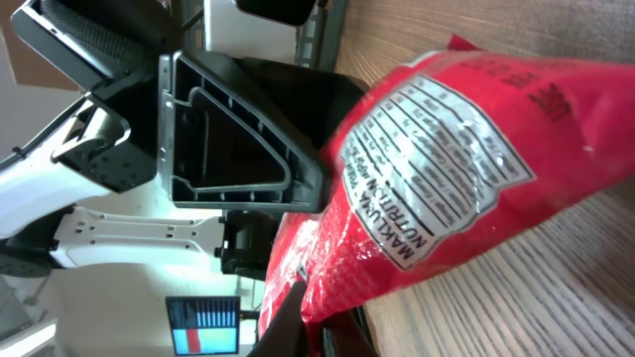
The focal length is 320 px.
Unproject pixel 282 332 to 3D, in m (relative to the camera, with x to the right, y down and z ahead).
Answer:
(-0.006, 0.031, 0.063)

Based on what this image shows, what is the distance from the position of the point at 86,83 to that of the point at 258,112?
0.153m

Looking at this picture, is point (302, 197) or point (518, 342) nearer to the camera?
point (302, 197)

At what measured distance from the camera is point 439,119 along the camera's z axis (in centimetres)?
6.6

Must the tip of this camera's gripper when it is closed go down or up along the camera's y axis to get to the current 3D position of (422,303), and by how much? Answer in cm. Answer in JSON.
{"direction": "down", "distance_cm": 6.2}

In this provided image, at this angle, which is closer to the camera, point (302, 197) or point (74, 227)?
point (302, 197)

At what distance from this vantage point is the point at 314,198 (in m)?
0.095

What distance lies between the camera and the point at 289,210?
102 mm

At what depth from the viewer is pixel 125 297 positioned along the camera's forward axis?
3330mm

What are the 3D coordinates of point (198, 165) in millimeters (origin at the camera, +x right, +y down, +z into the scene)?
(-47, -5, 131)

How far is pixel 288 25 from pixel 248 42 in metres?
0.021

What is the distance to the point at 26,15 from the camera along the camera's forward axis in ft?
0.545

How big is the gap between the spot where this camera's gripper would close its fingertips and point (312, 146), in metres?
0.045

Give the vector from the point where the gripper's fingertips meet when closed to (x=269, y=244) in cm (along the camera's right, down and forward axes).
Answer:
(-5.9, 5.3, 32.9)

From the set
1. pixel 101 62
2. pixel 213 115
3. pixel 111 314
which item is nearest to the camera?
pixel 213 115

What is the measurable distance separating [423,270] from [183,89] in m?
0.102

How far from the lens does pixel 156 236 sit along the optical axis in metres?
0.394

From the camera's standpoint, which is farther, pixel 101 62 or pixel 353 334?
pixel 101 62

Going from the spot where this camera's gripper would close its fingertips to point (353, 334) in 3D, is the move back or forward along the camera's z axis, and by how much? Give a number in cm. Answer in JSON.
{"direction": "back", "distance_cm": 3.2}

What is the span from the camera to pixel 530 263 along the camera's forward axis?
15.2cm

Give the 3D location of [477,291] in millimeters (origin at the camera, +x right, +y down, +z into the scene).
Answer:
(96, 66, 187)

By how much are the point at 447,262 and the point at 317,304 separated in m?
0.029

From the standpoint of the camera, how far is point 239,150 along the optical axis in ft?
0.442

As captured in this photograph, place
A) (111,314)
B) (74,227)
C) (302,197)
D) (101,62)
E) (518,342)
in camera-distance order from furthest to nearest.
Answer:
(111,314), (74,227), (101,62), (518,342), (302,197)

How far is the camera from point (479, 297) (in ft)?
0.607

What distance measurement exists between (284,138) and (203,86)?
0.040m

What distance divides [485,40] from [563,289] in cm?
14.3
